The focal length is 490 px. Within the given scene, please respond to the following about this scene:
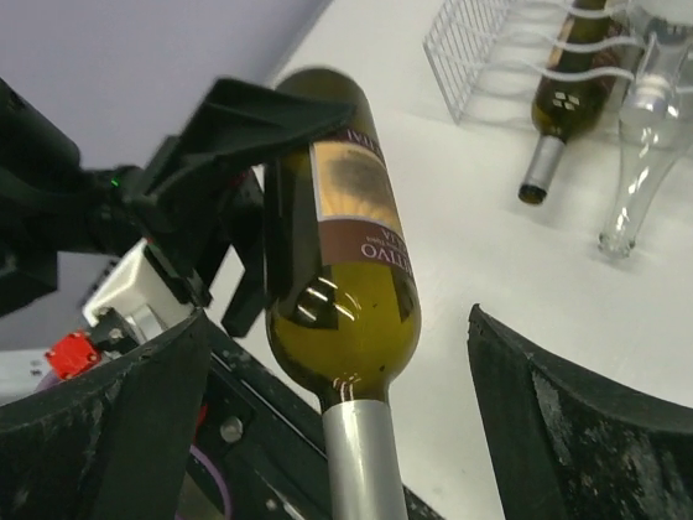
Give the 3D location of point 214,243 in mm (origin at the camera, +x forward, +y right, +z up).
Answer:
(274, -74, 9)

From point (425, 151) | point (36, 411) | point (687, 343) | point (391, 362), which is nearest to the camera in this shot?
point (36, 411)

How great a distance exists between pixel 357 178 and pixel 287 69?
0.63m

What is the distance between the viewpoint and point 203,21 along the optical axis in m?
0.73

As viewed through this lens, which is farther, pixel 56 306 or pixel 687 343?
pixel 56 306

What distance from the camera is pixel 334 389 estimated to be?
196mm

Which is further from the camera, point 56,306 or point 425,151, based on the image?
point 56,306

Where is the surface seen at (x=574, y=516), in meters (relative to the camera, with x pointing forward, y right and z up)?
(0.075, 0.036, -0.041)

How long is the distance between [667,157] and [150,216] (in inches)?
18.99

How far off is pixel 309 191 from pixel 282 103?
65 millimetres

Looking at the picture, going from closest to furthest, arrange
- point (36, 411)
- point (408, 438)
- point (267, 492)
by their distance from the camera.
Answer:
point (36, 411)
point (408, 438)
point (267, 492)

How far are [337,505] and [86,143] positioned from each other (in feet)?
2.22

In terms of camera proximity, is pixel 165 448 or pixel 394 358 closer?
pixel 165 448

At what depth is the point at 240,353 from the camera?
638mm

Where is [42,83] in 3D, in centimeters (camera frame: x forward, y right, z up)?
(61.8, -38.5, 22.3)

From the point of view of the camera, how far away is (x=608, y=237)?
47.9 centimetres

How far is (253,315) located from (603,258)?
375mm

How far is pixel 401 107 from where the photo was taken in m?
0.67

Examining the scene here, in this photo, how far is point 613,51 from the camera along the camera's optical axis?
488 millimetres

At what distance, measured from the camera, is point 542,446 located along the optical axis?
8.8cm

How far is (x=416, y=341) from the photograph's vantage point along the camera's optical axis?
216 millimetres

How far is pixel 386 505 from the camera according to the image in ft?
0.56

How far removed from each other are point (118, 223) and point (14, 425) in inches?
9.27
